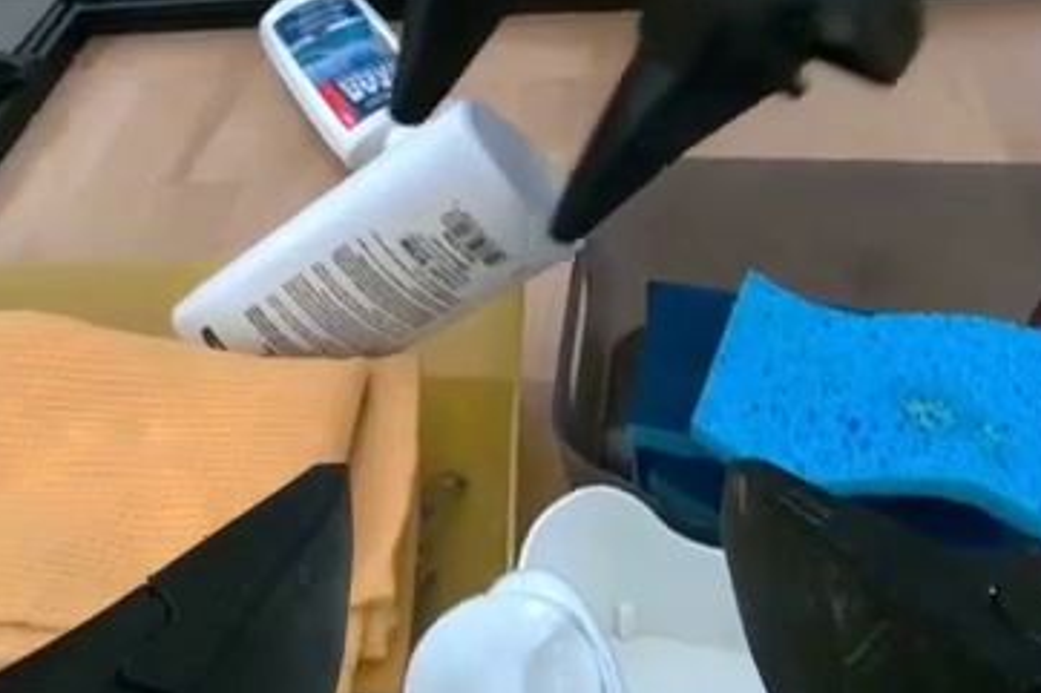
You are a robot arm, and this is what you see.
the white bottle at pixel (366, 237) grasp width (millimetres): 55
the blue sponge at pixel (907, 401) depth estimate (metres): 0.26
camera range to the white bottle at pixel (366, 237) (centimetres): 28
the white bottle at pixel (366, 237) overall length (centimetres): 12
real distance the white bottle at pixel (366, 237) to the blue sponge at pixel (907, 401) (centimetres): 16
